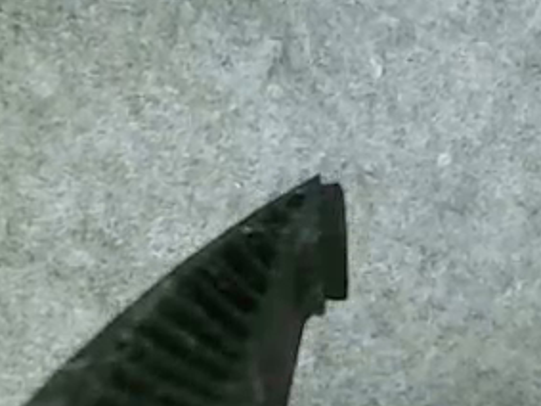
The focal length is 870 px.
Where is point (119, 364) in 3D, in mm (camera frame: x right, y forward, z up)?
(-16, 100, -17)

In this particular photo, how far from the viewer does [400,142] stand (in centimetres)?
24.1

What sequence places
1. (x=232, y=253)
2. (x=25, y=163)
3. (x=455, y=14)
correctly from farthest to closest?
(x=25, y=163), (x=455, y=14), (x=232, y=253)

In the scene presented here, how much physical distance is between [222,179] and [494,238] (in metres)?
0.081

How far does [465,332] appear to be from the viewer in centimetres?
26.7

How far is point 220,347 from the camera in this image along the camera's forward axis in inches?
4.08

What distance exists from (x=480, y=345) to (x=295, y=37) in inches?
4.45

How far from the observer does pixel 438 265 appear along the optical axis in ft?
0.844

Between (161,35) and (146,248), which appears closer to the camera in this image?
(161,35)

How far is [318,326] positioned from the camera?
26.8 cm

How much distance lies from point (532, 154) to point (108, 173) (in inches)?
4.73

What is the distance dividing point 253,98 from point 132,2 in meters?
0.040

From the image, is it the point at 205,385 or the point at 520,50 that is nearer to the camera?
the point at 205,385

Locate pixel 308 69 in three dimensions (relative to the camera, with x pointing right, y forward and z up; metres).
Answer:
(0.010, 0.234, 0.036)

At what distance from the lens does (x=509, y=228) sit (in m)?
0.251

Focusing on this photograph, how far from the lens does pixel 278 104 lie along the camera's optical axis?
0.239m

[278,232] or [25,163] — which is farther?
[25,163]

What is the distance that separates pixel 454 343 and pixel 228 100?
10.3 centimetres

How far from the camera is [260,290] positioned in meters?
0.116

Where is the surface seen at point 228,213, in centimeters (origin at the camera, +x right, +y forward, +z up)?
(-1.2, 25.4, -0.3)

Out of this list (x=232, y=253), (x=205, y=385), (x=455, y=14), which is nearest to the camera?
(x=205, y=385)

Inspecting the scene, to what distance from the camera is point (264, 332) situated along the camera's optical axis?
0.107m

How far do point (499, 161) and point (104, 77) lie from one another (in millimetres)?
112
